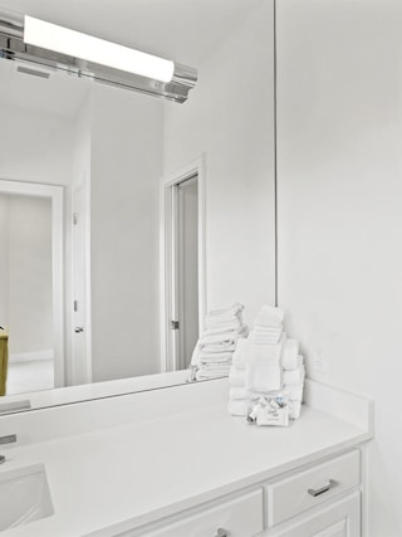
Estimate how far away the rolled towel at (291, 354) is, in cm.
154.6
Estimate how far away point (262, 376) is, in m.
1.50
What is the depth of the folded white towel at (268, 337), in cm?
157.8
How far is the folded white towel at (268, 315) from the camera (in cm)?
165.0
